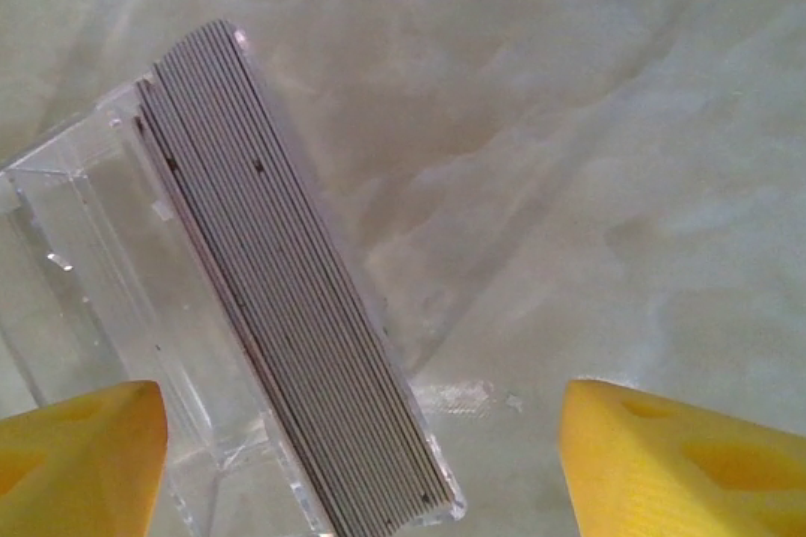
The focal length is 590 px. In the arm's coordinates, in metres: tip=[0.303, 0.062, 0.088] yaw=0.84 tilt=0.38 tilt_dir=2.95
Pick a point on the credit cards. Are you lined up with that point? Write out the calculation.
Credit cards: pixel (292, 302)
Where the gripper would land: (363, 411)
Error right in the image ≈ -0.011 m
Error up in the image ≈ 0.017 m
Image right, in the arm's axes = (cos(yaw), sin(yaw)) = (cos(0.84), sin(0.84)) = (0.667, 0.745)
Image up, in the arm's axes = (-sin(yaw), cos(yaw)) = (-0.745, 0.667)
Move = error right × image right + error up × image up = -0.011 × (0.667, 0.745) + 0.017 × (-0.745, 0.667) = (-0.020, 0.003) m
New position = tip + move = (0.303, 0.062) + (-0.020, 0.003) = (0.283, 0.065) m
Distance to move = √((-0.020)² + 0.003²) = 0.02022 m
Lined up (within 0.02 m)? 0.02022 ≥ 0.02, so no
